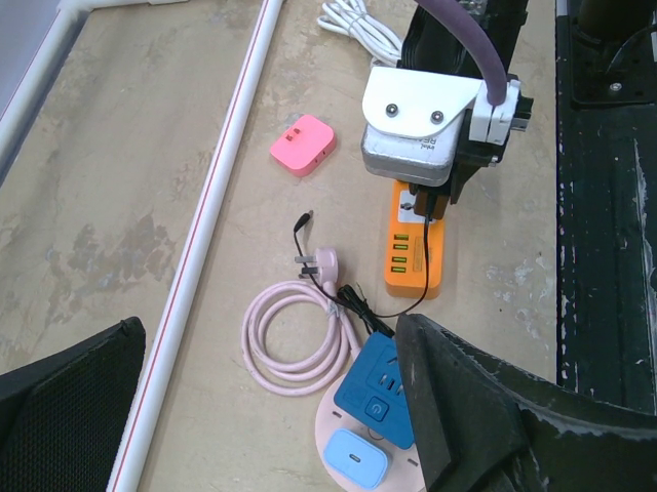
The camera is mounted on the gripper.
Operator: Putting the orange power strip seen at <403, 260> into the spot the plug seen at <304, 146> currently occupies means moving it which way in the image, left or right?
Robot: left
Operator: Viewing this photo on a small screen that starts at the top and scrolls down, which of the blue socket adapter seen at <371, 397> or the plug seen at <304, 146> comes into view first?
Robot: the plug
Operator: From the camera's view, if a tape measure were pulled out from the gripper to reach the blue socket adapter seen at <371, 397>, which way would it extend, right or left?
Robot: right
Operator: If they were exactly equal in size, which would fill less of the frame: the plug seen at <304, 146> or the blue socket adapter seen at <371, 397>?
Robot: the plug
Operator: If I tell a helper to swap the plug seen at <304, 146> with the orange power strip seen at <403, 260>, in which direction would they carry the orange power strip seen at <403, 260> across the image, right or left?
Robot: left
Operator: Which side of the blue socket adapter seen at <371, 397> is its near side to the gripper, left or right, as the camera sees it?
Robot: left
